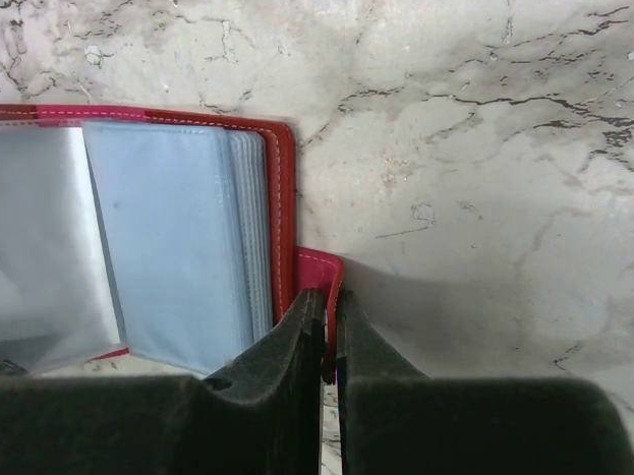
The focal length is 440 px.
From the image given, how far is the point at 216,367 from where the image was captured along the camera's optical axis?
0.555 ft

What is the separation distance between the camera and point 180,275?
0.524ft

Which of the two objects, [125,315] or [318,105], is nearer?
[318,105]

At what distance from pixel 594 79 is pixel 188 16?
0.383ft

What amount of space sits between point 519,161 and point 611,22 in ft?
0.116

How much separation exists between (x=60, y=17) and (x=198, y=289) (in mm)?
109

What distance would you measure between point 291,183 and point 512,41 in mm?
74

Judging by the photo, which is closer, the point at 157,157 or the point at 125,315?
the point at 157,157

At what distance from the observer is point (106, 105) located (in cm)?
16.8

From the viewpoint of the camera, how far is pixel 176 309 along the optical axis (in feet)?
0.549

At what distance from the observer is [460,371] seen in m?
0.141

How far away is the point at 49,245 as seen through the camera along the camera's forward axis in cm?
17.3

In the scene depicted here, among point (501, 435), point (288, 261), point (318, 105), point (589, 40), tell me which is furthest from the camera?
point (288, 261)

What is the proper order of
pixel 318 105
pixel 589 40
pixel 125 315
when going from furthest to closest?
1. pixel 125 315
2. pixel 318 105
3. pixel 589 40

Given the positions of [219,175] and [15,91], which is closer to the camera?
[219,175]

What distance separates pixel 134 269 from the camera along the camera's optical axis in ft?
0.556

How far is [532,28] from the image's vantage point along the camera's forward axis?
100 mm

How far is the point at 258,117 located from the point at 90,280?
99 millimetres

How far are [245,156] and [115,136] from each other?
0.049 metres

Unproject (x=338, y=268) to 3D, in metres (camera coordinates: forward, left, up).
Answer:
(0.145, -0.007, -0.010)

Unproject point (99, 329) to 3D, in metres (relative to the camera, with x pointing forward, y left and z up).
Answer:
(0.186, 0.089, -0.038)

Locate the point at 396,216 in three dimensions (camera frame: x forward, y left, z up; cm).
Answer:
(13.2, -2.4, 0.6)

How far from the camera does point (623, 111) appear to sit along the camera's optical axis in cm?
9.7
